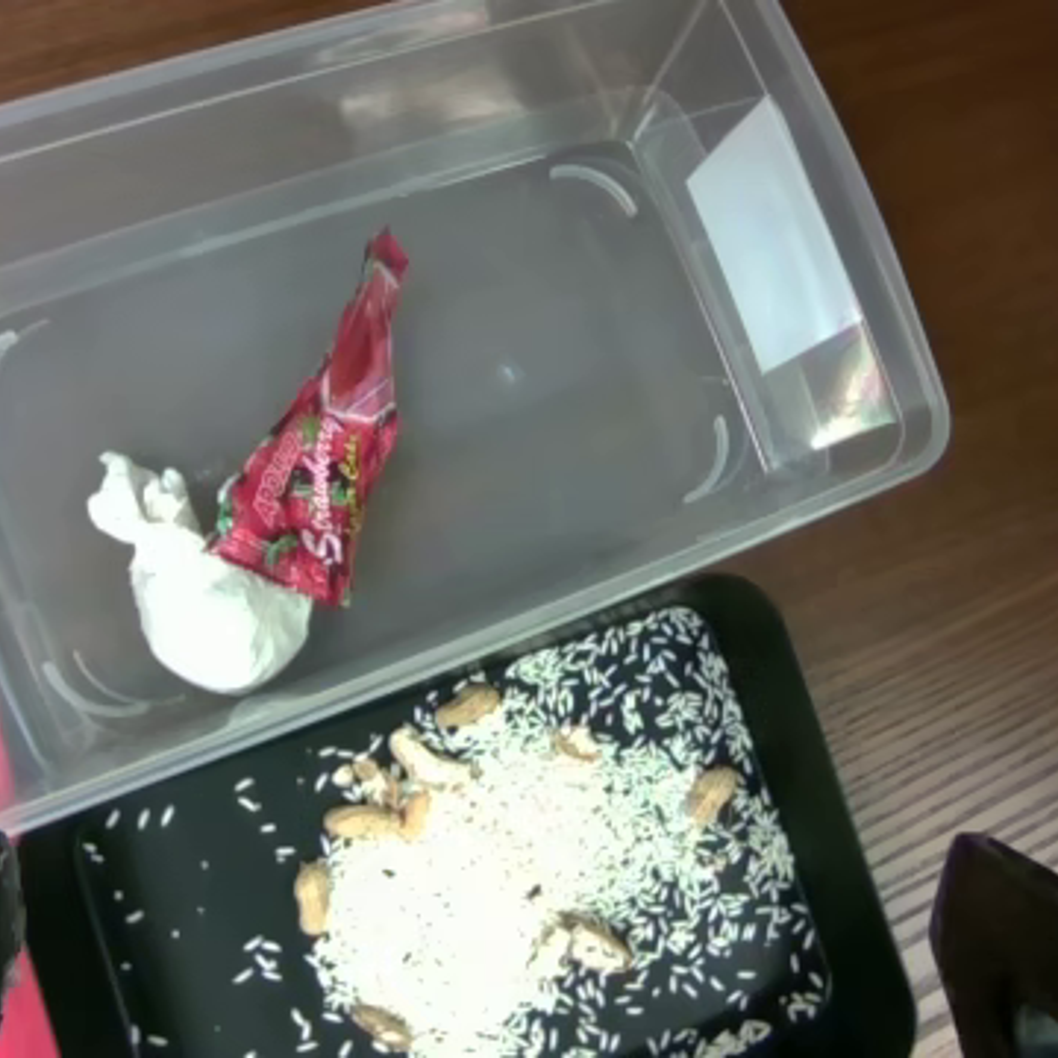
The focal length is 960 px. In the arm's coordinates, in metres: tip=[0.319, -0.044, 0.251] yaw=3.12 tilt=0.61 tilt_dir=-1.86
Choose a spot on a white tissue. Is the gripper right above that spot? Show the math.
White tissue: at (221, 618)
Going straight down, the gripper lands at: (354, 731)
Offset right in the picture ≈ -0.045 m
Offset up in the picture ≈ 0.037 m
Picture right, in the arm's axes = (cos(yaw), sin(yaw)) = (cos(3.12), sin(3.12)) = (-1.000, 0.022)
Picture up, in the arm's axes = (-sin(yaw), cos(yaw)) = (-0.022, -1.000)
Move = offset right · picture right + offset up · picture up = -0.045 · (-1.000, 0.022) + 0.037 · (-0.022, -1.000) = (0.044, -0.038) m
New position = tip + move = (0.319, -0.044) + (0.044, -0.038) = (0.363, -0.082) m
Length of the move = √(0.044² + (-0.038)²) = 0.058 m
Lined up (within 0.02 m)? 0.058 ≥ 0.02, so no
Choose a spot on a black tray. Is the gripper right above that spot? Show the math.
Black tray: at (127, 974)
Going straight down, the gripper lands at: (354, 731)
Offset right in the picture ≈ -0.074 m
Offset up in the picture ≈ -0.081 m
Picture right, in the arm's axes = (cos(yaw), sin(yaw)) = (cos(3.12), sin(3.12)) = (-1.000, 0.022)
Picture up, in the arm's axes = (-sin(yaw), cos(yaw)) = (-0.022, -1.000)
Move = offset right · picture right + offset up · picture up = -0.074 · (-1.000, 0.022) + (-0.081) · (-0.022, -1.000) = (0.076, 0.079) m
New position = tip + move = (0.319, -0.044) + (0.076, 0.079) = (0.395, 0.035) m
Length of the move = √(0.076² + 0.079²) = 0.110 m
Lined up (within 0.02 m)? 0.110 ≥ 0.02, so no
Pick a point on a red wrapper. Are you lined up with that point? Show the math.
Red wrapper: at (298, 489)
Going straight down, the gripper lands at: (354, 731)
Offset right in the picture ≈ -0.022 m
Offset up in the picture ≈ 0.082 m
Picture right, in the arm's axes = (cos(yaw), sin(yaw)) = (cos(3.12), sin(3.12)) = (-1.000, 0.022)
Picture up, in the arm's axes = (-sin(yaw), cos(yaw)) = (-0.022, -1.000)
Move = offset right · picture right + offset up · picture up = -0.022 · (-1.000, 0.022) + 0.082 · (-0.022, -1.000) = (0.020, -0.082) m
New position = tip + move = (0.319, -0.044) + (0.020, -0.082) = (0.339, -0.126) m
Length of the move = √(0.020² + (-0.082)²) = 0.084 m
Lined up (within 0.02 m)? 0.084 ≥ 0.02, so no
